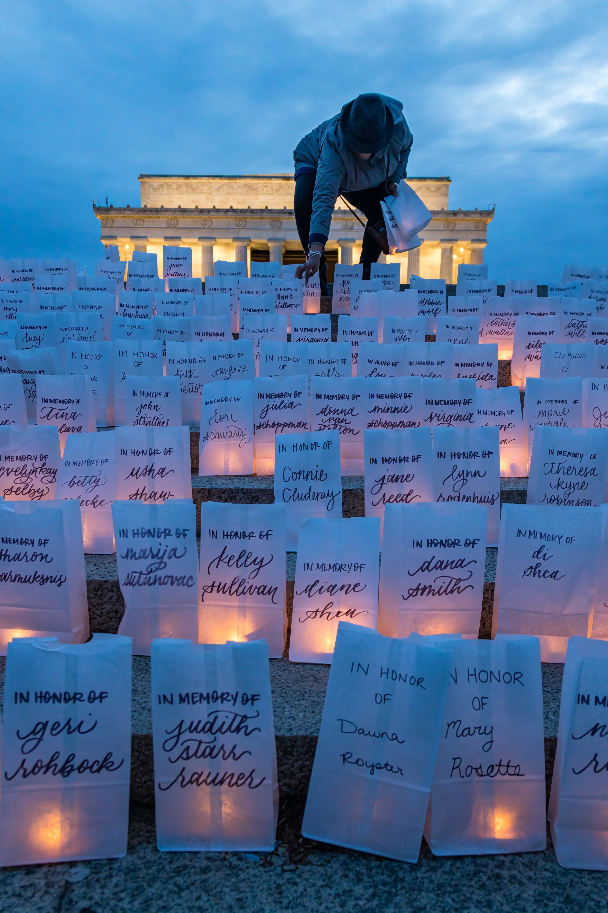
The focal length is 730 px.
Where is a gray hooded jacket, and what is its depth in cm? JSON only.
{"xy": [348, 164], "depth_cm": 383.0}
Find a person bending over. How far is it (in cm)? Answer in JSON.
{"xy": [348, 174], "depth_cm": 390.1}
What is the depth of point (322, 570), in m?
1.82
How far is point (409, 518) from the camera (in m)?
1.80
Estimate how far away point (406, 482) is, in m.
2.13
